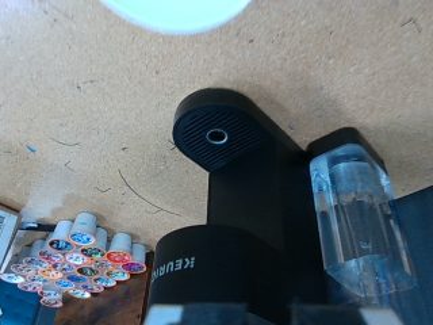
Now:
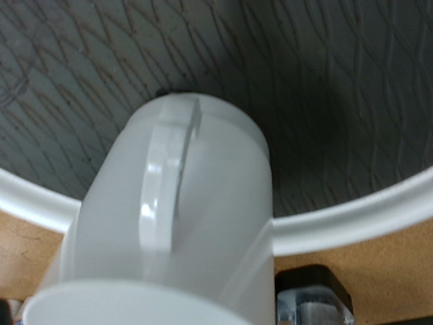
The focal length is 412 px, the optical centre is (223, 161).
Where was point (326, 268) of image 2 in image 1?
[355, 130]
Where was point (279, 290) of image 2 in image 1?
[311, 158]
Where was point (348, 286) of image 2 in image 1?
[379, 149]
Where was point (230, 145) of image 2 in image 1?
out of view
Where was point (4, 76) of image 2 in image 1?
out of view
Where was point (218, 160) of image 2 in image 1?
out of view
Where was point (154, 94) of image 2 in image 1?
out of view
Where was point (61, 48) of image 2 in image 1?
out of view
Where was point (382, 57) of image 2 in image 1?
out of view
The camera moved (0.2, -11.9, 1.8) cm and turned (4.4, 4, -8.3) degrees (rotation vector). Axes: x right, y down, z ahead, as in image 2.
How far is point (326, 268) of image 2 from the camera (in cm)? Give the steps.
In image 1: (355, 130)
Lens distortion: small
Corrected for the turn = (355, 130) rotated by (-4.4, -4, 8.3) degrees = (325, 179)
Parallax in y = 179 - 268 = -89 px
Pixels from centre = 179 - 161 = 18 px
Depth = (focal length · move down - pixels from centre · move ahead) / parallax = (412 · (-11.9) - 18 · 1.8) / (-89) = (-4902.8 - 32.4) / (-89) = -4935.2 / (-89) = 55.5 cm
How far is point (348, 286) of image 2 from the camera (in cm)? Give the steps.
In image 1: (379, 149)
Lens distortion: small
Corrected for the turn = (379, 149) rotated by (-4.4, -4, 8.3) degrees = (345, 201)
Parallax in y = 201 - 286 = -85 px
Pixels from centre = 201 - 161 = 40 px
Depth = (focal length · move down - pixels from centre · move ahead) / parallax = (412 · (-11.9) - 40 · 1.8) / (-85) = (-4902.8 - 72) / (-85) = -4974.8 / (-85) = 58.5 cm
